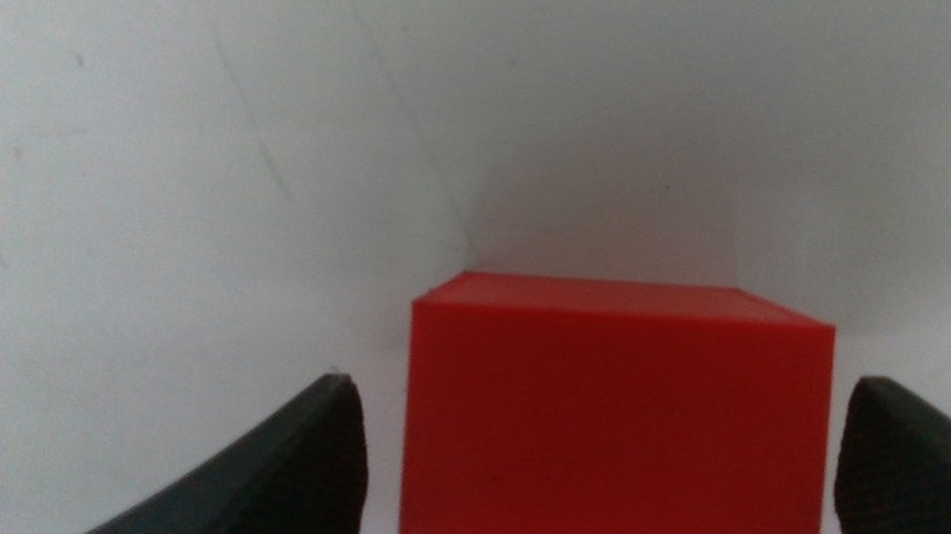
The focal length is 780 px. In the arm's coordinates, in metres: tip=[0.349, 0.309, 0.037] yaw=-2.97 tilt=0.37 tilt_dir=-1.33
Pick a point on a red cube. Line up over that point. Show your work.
Red cube: pixel (618, 416)
Going straight down, the gripper lands at: (599, 441)
Gap right in the image ≈ 0.001 m
Gap up in the image ≈ 0.008 m
Image right, in the arm's axes = (cos(yaw), sin(yaw)) = (cos(-2.97), sin(-2.97)) = (-0.985, -0.171)
Image up, in the arm's axes = (-sin(yaw), cos(yaw)) = (0.171, -0.985)
Move = gap right × image right + gap up × image up = 0.001 × (-0.985, -0.171) + 0.008 × (0.171, -0.985) = (0.000, -0.008) m
New position = tip + move = (0.349, 0.309) + (0.000, -0.008) = (0.349, 0.301) m
Length of the move = √(0.000² + (-0.008)²) = 0.008 m
Lined up before moving (within 0.02 m)? 0.008 < 0.02, so yes
